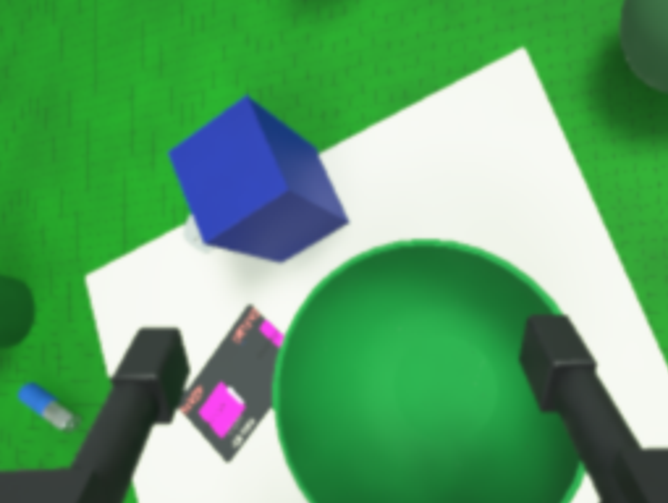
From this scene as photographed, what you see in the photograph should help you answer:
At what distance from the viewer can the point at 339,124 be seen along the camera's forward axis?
1.036ft

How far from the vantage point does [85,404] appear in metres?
0.37

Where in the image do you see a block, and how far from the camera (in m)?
[258,184], 0.240 m

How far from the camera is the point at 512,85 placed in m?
0.28

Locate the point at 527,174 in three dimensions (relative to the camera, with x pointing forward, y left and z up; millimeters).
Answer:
(265, -101, 39)

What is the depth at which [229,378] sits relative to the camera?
1.046 feet

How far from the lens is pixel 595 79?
0.26 m

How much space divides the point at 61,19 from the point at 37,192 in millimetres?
135

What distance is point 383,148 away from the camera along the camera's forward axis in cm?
30.0

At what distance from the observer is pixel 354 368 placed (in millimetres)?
272

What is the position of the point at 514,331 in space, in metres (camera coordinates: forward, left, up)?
(0.241, -0.088, -0.039)

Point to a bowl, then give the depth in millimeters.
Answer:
(423, 407), 264 millimeters

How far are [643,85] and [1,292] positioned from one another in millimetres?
419

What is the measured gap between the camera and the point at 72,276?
1.273 feet

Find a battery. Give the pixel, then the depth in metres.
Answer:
[51,407], 0.361 metres

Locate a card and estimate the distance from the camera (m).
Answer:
(234,383), 0.317 m
